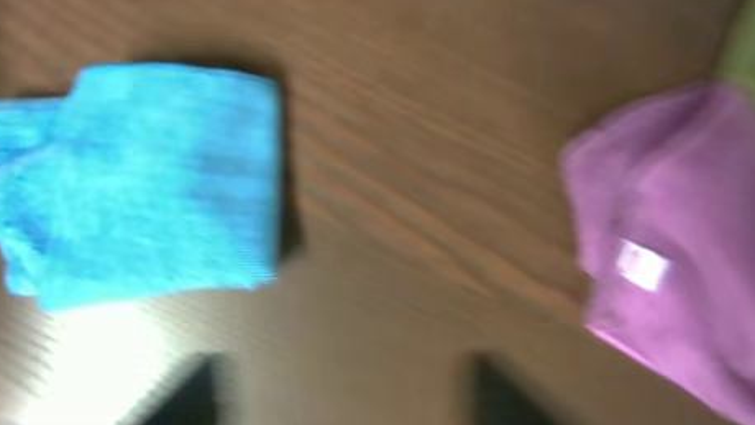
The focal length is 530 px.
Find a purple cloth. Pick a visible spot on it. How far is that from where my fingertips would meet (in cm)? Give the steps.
Where the fingertips would meet: at (337, 391), depth ≈ 9.5 cm
Purple cloth: at (745, 322), depth ≈ 30.1 cm
Forward = object depth - fingertip depth = 30.1 - 9.5 = 20.6 cm
Right of the fingertips ≈ 23.3 cm
Down from the fingertips ≈ 3.7 cm
Straight-line distance = √(forward² + right² + down²) = √(20.6² + 23.3² + 3.7²) = 31.3 cm
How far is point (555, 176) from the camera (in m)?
0.332
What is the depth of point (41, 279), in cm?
29.3
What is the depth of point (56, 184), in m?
0.290
